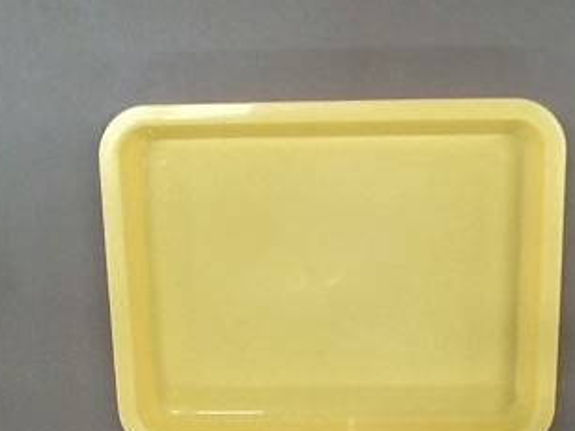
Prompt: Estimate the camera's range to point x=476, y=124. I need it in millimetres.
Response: 524 millimetres

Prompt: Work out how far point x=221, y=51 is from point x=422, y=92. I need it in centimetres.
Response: 15.1 centimetres

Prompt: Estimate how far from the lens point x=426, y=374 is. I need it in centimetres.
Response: 55.5 centimetres

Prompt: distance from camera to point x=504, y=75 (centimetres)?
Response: 53.1 centimetres

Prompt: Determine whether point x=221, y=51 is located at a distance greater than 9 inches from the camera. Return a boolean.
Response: true

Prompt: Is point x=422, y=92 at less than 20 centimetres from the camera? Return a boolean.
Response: false

